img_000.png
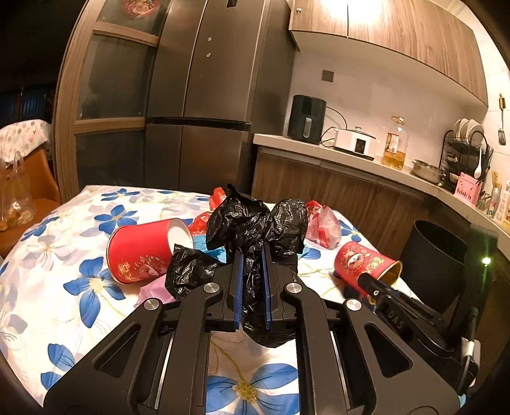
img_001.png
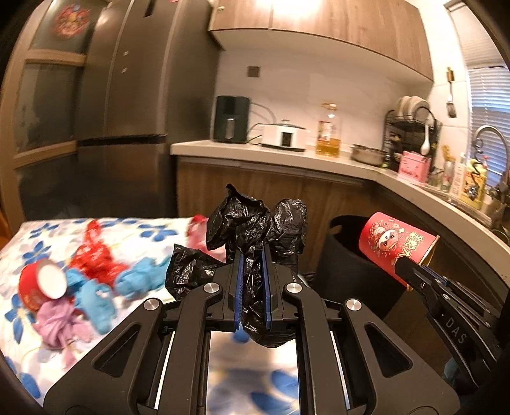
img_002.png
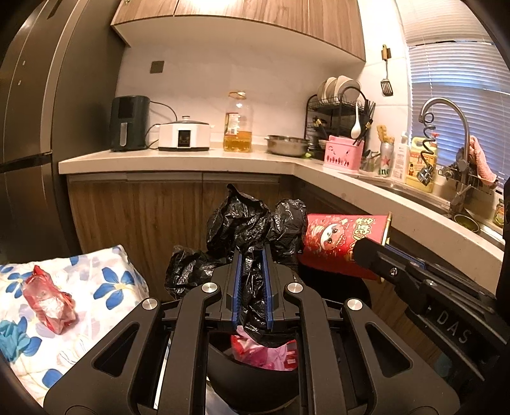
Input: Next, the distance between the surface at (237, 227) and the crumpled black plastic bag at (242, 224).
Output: 0.4cm.
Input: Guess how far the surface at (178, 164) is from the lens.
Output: 62.0cm.
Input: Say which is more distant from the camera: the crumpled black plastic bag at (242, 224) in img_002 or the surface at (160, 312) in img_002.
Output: The crumpled black plastic bag at (242, 224) in img_002.
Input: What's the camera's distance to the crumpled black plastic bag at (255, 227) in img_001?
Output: 12.6cm.
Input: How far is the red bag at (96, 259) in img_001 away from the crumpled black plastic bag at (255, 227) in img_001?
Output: 24.6cm.
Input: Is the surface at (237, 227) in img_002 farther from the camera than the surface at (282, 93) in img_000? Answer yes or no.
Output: No.
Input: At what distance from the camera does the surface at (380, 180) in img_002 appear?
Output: 70.0cm.
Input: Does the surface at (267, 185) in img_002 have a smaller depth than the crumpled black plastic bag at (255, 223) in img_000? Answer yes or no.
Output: No.
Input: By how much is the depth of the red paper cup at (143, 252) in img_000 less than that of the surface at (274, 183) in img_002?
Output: 58.8cm.
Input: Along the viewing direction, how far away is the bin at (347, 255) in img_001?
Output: 27.1cm.
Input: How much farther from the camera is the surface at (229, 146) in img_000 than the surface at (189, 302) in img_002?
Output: 78.6cm.
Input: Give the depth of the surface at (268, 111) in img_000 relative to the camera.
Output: 100.1cm.
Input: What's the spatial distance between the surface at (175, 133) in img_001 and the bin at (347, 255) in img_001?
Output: 90.0cm.
